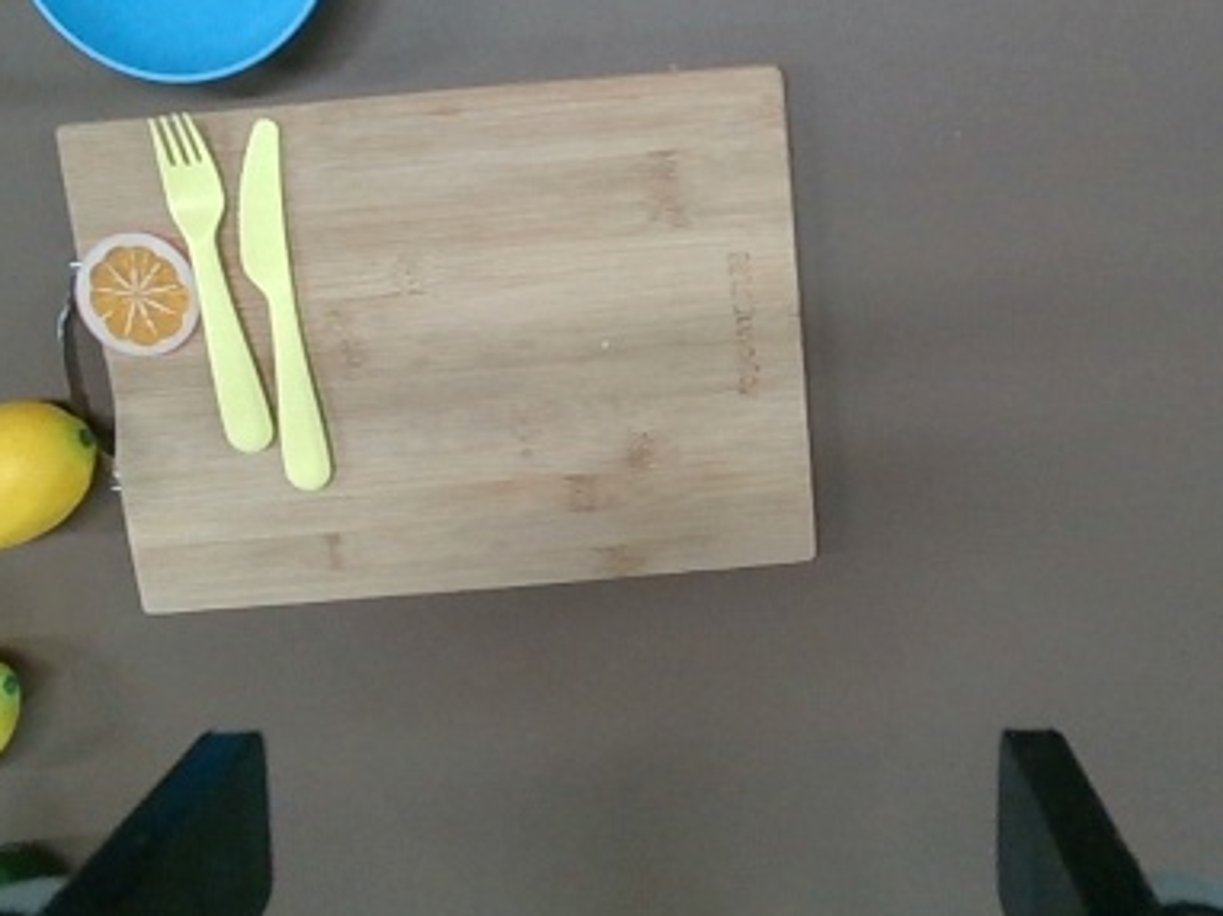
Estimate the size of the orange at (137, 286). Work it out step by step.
Real size ≈ 5.6 cm
Edges: (137, 232), (137, 353)
Size in pixels = 353 - 232 = 121 px
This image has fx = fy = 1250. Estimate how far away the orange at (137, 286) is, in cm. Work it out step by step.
Distance from the camera = focal length * real size / size in pixels = 1250 * 5.6 / 121 = 57.9 cm
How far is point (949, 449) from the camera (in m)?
0.608
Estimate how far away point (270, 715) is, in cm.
62.4
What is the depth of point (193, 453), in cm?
58.7
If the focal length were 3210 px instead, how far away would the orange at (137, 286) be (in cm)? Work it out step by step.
Distance from the camera = focal length * real size / size in pixels = 3210 * 5.6 / 121 = 148.6 cm
